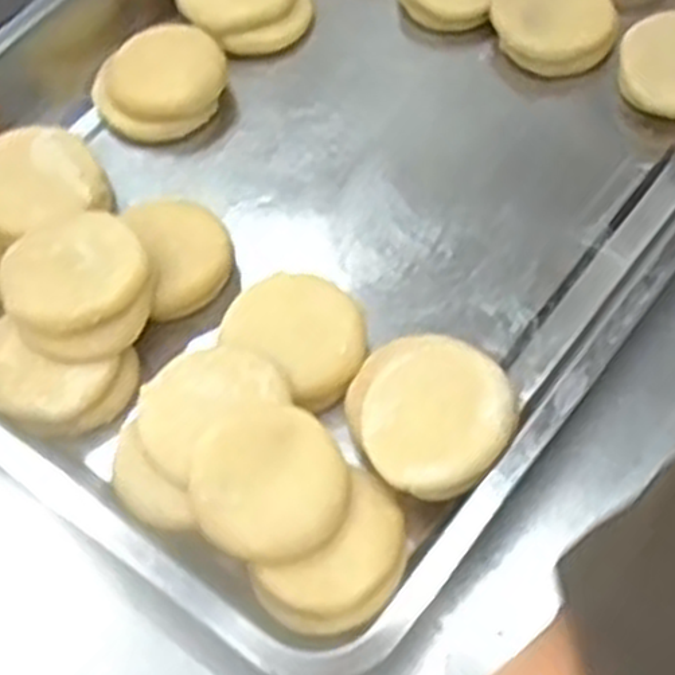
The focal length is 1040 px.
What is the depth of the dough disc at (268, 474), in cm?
41.6
